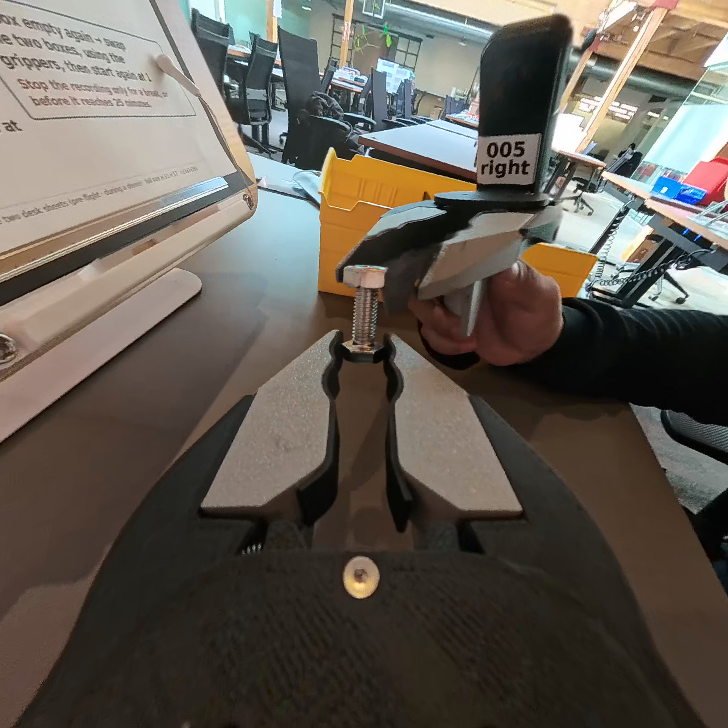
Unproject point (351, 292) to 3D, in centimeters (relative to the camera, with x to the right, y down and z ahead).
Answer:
(-1.4, -8.0, 34.0)

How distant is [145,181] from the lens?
17.5cm

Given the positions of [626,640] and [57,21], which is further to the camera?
[57,21]

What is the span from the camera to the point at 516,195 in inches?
7.77

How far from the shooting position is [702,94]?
4.660m

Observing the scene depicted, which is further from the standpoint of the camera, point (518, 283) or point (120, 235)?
point (518, 283)

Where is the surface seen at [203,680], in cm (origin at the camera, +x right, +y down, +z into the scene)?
(-2.1, 4.1, 4.0)

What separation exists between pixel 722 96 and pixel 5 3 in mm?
7684

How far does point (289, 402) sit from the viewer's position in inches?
3.62

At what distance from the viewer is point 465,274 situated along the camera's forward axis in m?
0.125

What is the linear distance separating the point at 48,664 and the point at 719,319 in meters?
0.497

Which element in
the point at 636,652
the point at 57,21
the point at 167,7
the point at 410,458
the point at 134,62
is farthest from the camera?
the point at 167,7

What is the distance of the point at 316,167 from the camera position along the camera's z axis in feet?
5.961

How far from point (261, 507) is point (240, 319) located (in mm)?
242

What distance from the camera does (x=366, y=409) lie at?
0.233m

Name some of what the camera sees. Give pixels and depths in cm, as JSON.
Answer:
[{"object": "silver bolt", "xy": [364, 303], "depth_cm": 11.8}, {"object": "yellow bin", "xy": [350, 222], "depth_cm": 27.8}, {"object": "nut", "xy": [362, 350], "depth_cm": 12.4}, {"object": "dark table", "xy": [157, 394], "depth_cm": 20.4}]

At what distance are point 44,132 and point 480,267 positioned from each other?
0.199 m

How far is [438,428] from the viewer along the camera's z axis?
0.083 m
